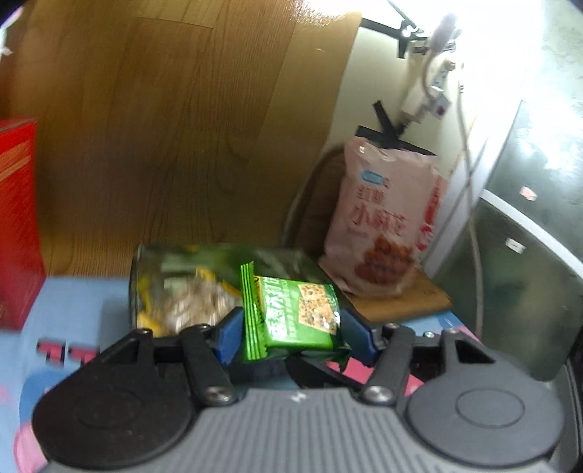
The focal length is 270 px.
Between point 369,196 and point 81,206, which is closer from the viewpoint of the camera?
point 81,206

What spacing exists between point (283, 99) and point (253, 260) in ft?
0.633

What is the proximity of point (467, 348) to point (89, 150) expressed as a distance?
0.358 m

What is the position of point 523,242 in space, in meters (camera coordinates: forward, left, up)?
(0.435, -0.486, 0.015)

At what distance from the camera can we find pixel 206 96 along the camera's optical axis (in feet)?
0.814

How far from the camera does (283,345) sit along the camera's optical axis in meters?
0.133

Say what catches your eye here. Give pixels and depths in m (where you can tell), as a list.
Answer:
- small green snack packet (292, 313): 0.147 m
- red box (18, 218)
- larger green bag (182, 287): 0.228 m
- wooden board (164, 127): 0.250 m

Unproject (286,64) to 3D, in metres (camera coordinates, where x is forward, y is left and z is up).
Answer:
(0.261, 0.013, 0.215)

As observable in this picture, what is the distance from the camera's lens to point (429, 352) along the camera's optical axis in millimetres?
88

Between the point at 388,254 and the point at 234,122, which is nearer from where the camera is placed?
the point at 234,122

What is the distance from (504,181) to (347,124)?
40.2 centimetres

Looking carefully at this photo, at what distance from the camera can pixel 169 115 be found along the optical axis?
0.244 m

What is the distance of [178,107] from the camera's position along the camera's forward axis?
243 mm

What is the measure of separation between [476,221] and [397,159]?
12.27 inches

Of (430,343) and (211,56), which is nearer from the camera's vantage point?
(430,343)

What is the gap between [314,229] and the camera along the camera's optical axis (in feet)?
1.433

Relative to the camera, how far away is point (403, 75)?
35.5 centimetres

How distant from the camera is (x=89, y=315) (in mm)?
230
